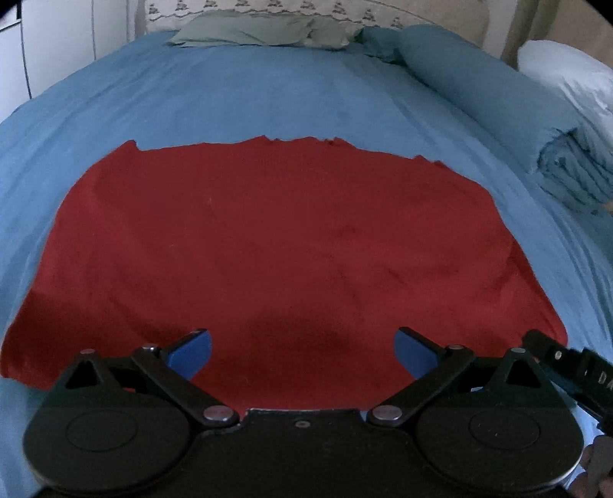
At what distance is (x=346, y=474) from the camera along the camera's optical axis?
0.041 meters

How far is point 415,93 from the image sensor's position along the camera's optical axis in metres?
0.582

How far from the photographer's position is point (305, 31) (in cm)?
80.8

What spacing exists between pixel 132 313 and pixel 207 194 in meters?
0.116

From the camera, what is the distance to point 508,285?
209mm

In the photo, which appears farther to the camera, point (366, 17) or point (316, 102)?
point (366, 17)

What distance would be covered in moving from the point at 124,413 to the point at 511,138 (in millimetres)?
622

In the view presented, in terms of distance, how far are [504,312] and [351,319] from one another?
134mm

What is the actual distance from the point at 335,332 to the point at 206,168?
18.6 centimetres

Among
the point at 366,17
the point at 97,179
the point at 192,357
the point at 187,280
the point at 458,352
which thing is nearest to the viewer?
the point at 458,352

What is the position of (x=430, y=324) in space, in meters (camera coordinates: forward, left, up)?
(0.174, -0.081, -0.043)

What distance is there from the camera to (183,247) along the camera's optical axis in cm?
18.4

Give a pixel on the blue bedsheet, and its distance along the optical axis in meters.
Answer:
[238,96], 0.404 meters

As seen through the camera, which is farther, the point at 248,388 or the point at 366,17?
the point at 366,17

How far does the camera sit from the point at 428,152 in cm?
36.4

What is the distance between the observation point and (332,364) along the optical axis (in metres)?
0.153

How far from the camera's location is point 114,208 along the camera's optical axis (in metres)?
0.195

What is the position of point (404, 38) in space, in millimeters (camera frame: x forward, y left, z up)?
(776, -357, 802)
